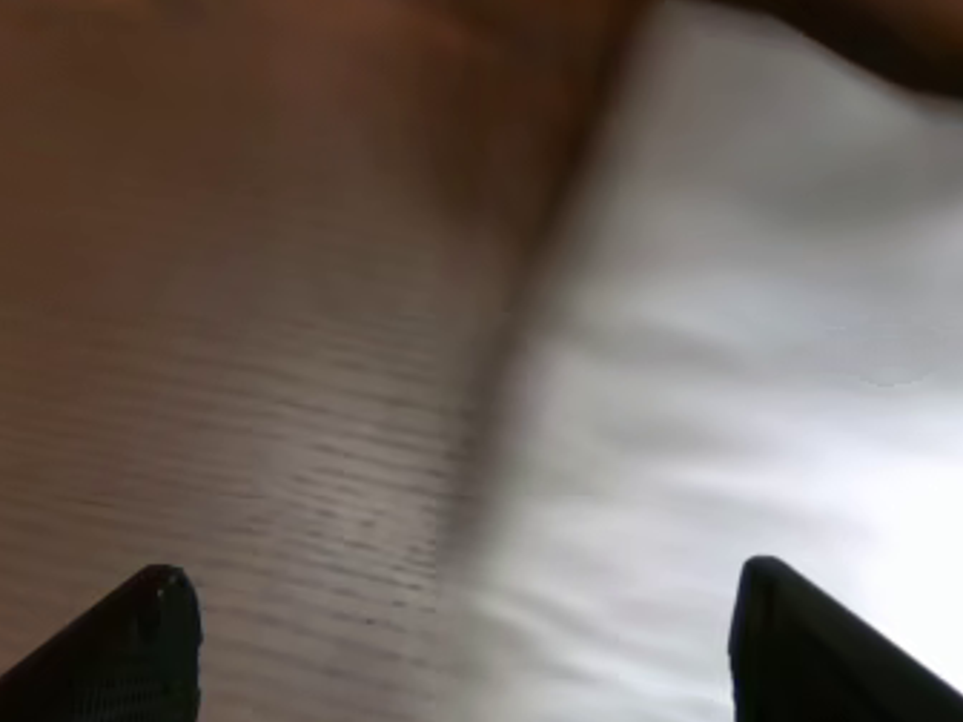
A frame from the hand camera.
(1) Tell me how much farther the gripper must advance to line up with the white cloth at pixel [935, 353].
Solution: Estimated 0.091 m.
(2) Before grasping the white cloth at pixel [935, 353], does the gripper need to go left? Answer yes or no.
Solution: No.
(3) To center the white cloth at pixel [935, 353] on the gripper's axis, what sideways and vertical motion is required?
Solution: Move the gripper 0.100 m to the right and 0.024 m down.
